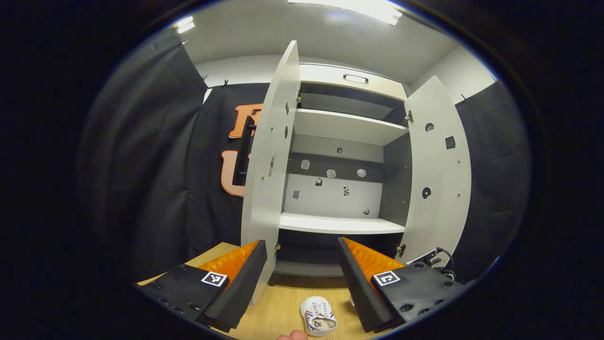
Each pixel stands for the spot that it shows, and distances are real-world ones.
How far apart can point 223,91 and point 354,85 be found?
1062 mm

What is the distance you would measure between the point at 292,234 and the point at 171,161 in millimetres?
800

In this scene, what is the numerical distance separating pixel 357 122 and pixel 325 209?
476mm

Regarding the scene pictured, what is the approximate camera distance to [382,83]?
48.2 centimetres

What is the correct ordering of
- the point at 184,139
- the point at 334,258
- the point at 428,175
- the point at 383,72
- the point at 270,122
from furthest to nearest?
the point at 383,72, the point at 184,139, the point at 334,258, the point at 428,175, the point at 270,122

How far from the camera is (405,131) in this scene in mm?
476

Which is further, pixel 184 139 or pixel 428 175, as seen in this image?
pixel 184 139

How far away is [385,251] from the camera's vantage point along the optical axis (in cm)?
48.8

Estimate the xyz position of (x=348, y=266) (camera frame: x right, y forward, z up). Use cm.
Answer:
(3.8, 9.4, -8.5)

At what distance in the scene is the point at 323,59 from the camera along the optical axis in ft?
5.109

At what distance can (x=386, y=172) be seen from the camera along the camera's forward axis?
668 millimetres

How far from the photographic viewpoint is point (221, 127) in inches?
35.07

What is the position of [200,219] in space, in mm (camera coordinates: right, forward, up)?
(-639, 762, -343)

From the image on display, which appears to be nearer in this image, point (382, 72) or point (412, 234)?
point (412, 234)

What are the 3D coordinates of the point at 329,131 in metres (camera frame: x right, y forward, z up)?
(0.126, 0.642, 0.209)

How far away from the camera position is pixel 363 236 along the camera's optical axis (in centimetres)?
63.3

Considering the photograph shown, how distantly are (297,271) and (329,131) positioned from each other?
642 millimetres

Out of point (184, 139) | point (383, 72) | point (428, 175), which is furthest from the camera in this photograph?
point (383, 72)

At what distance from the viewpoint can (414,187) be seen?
1.360ft

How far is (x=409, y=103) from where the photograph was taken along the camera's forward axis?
1.367 ft

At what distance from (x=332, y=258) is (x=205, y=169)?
906 mm

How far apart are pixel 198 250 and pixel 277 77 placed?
1122 millimetres

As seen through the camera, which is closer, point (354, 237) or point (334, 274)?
point (334, 274)
